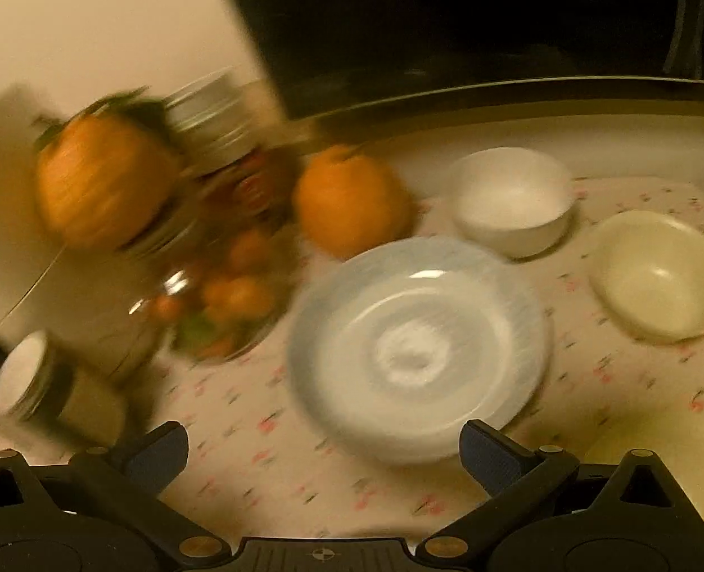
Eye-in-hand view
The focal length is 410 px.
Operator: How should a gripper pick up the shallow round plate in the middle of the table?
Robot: Grip it gently by the rim and keep it level so it doesn't slip or chip.
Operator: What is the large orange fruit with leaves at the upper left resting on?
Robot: A glass jar
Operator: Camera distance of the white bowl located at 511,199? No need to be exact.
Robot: Somewhere near 0.36 meters.
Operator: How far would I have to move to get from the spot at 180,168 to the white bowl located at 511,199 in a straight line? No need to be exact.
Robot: That's roughly 0.28 meters.
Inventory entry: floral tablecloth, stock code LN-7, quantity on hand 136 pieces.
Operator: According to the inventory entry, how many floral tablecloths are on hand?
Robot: The entry lists 136 pieces on hand.
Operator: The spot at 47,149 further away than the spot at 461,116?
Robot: no
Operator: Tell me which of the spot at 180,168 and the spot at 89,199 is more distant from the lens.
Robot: the spot at 180,168
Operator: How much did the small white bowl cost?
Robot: Can't tell from the photo
